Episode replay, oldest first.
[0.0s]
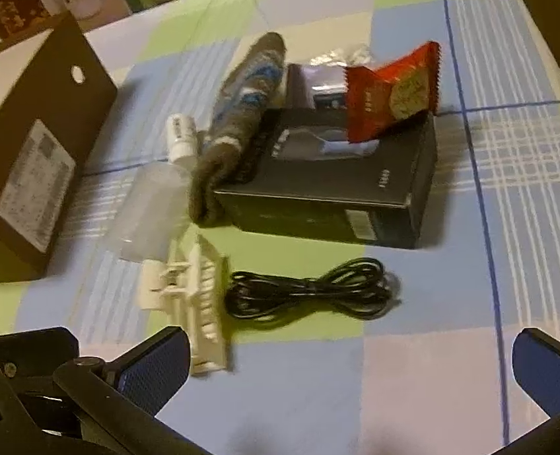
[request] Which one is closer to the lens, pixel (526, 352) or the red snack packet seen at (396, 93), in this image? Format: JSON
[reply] {"answer": "pixel (526, 352)"}
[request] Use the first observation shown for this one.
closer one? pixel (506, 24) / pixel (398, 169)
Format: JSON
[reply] {"answer": "pixel (398, 169)"}
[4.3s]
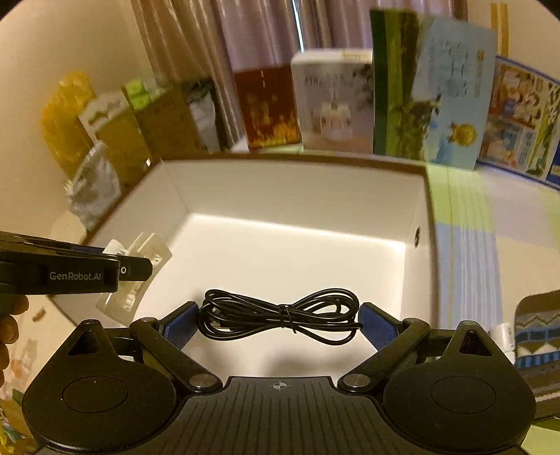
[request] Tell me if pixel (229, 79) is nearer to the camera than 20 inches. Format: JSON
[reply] {"answer": false}
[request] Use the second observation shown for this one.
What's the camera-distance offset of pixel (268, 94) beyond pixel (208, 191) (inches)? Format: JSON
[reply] {"answer_in": 2.6}
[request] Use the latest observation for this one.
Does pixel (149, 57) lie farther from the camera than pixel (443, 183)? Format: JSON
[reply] {"answer": true}
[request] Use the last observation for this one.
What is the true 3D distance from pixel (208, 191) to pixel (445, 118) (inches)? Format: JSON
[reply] {"answer_in": 15.6}
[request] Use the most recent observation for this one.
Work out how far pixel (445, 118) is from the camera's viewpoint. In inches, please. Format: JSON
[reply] {"answer_in": 13.1}
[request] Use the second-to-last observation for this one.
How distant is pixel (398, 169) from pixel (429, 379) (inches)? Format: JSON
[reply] {"answer_in": 4.7}
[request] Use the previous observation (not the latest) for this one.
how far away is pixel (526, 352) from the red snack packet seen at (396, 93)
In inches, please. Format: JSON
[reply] {"answer_in": 7.6}
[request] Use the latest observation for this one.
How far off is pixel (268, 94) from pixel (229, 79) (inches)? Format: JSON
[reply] {"answer_in": 42.9}
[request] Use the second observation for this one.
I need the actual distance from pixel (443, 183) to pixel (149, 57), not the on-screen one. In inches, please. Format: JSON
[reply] {"answer_in": 70.9}
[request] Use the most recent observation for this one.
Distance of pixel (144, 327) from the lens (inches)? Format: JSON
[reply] {"answer_in": 3.2}
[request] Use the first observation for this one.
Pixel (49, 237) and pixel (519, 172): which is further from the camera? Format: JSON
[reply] {"answer": "pixel (49, 237)"}
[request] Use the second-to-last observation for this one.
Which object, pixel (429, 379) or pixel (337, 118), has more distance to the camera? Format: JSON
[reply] {"answer": "pixel (337, 118)"}
